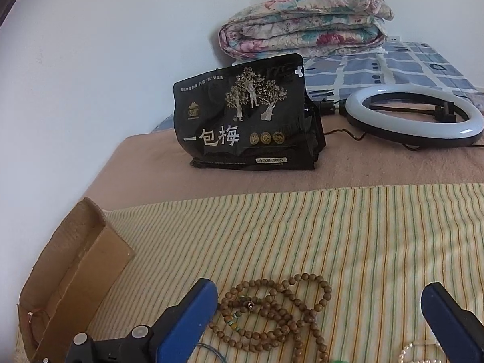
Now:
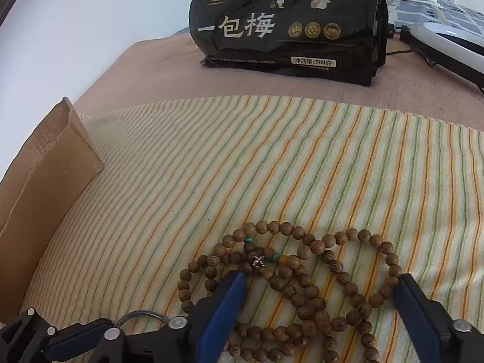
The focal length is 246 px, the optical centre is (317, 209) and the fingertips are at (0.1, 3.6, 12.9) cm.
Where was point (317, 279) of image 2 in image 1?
[286, 305]
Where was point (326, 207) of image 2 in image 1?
[287, 264]
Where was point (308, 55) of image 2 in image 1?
[267, 155]
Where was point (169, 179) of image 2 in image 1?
[190, 259]
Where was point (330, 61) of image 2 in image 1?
[282, 158]
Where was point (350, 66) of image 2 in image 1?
[296, 158]
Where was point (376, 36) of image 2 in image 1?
[311, 130]
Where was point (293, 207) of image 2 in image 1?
[268, 267]
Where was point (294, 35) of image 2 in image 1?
[254, 143]
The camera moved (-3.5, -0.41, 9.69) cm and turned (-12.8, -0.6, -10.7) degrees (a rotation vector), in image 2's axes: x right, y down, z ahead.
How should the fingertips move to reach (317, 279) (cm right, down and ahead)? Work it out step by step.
Match in image 1: (286, 305)
Lens distortion: too large to triangulate
Depth ≈ 11.5 cm
Right of the camera = (x − centre x) × depth ÷ focal length = (317 − 317) × 11.5 ÷ 246 = 0.0 cm
Down from the camera = (y − centre y) × depth ÷ focal length = (279 − 209) × 11.5 ÷ 246 = 3.3 cm
From the fingertips = (right, down, depth) − fingertips = (0.0, 3.3, 11.5) − (0.1, 3.6, 12.9) = (-0.1, -0.3, -1.4) cm
Would the fingertips close on that exact spot? yes
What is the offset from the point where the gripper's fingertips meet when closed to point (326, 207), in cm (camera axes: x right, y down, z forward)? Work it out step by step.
Match in image 1: (287, 264)
Lens distortion: small
With the camera's turn undone = (287, 264) rotated by (12.8, 0.6, 10.7) degrees = (286, 202)
Shift in x = 286 − 326 = -40 px
Pixels from centre = 286 − 317 = -31 px
Depth = (focal length × move right − pixels from centre × move ahead) ÷ shift = (246 × (-3.5) − (-31) × 9.69) ÷ (-40) = (-861 − (-300.39)) ÷ (-40) = -560.61 ÷ (-40) = 14.0 cm
Right of the camera = (x − centre x) × depth ÷ focal length = (326 − 317) × 14.0 ÷ 246 = 0.5 cm
Down from the camera = (y − centre y) × depth ÷ focal length = (207 − 209) × 14.0 ÷ 246 = -0.1 cm
From the fingertips = (right, down, depth) − fingertips = (0.5, -0.1, 14.0) − (0.1, 3.6, 12.9) = (0.4, -3.7, 1.1) cm
Would the fingertips close on that exact spot? no
